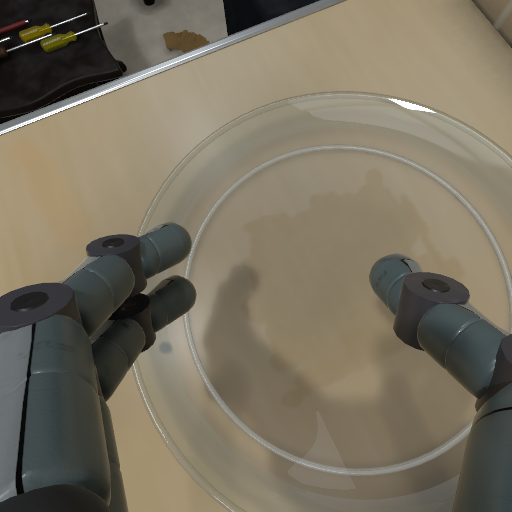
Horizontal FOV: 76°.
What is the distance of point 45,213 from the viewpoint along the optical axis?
209 mm

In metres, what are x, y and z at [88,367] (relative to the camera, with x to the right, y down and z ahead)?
(-0.032, 0.021, 0.062)

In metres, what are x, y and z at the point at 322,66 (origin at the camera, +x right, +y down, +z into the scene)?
(0.047, -0.133, 0.230)

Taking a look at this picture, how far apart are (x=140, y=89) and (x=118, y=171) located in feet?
0.212

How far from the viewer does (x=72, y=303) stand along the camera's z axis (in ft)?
0.244

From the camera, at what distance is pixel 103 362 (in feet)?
0.300

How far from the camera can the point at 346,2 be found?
0.801 feet

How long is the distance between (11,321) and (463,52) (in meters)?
0.297

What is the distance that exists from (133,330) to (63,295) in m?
0.034

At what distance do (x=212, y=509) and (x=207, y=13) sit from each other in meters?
1.724

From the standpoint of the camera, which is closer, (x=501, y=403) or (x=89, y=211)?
(x=501, y=403)

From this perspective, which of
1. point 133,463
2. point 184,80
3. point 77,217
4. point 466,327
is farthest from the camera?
point 184,80

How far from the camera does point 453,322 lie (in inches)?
3.42

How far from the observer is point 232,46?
0.780 feet

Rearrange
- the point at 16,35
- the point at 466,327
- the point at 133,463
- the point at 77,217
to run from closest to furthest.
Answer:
the point at 466,327, the point at 133,463, the point at 77,217, the point at 16,35

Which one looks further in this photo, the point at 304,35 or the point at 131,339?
the point at 304,35

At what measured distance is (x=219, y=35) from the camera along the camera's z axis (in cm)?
138.0

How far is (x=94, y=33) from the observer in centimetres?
82.7

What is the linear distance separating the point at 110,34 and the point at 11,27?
27.53 inches

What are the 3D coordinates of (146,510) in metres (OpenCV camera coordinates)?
(-0.055, 0.128, 0.165)

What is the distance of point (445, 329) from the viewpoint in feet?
0.288

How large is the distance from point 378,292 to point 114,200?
17.0 cm

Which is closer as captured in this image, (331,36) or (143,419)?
(143,419)
